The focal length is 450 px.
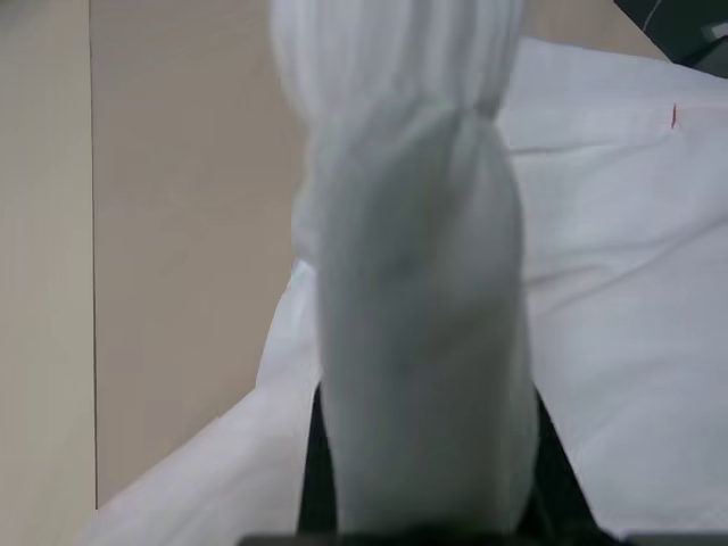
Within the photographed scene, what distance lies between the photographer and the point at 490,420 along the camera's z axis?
6.1 cm

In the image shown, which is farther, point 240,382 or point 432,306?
point 240,382

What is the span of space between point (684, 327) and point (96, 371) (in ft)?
1.035

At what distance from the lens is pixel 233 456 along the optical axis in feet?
0.587

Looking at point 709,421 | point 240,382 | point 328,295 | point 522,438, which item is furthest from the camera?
point 240,382

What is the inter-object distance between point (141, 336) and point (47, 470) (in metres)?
0.096

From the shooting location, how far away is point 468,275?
71 mm

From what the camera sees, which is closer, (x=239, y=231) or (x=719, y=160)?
(x=719, y=160)

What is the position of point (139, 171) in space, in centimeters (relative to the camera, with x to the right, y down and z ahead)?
(-16.7, -7.9, 33.8)

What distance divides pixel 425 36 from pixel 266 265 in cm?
17.0

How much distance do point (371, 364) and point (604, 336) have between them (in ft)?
0.517

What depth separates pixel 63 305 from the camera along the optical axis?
0.313 metres

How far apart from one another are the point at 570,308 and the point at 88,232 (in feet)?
1.075

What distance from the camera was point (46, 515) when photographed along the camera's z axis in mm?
255

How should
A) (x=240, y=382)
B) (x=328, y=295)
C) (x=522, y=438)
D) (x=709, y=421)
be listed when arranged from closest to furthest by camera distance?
(x=522, y=438)
(x=328, y=295)
(x=709, y=421)
(x=240, y=382)

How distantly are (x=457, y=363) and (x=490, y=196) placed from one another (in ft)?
0.169

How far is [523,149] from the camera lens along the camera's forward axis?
22.7cm

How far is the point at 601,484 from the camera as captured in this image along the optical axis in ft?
0.535

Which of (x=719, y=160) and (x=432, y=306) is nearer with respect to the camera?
(x=432, y=306)

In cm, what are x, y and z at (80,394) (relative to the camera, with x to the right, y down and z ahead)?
(-17.5, 7.4, 27.8)

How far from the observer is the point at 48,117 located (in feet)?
1.366

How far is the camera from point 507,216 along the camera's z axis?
114 millimetres

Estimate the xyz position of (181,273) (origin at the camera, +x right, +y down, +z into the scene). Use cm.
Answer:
(-11.3, -0.1, 28.3)
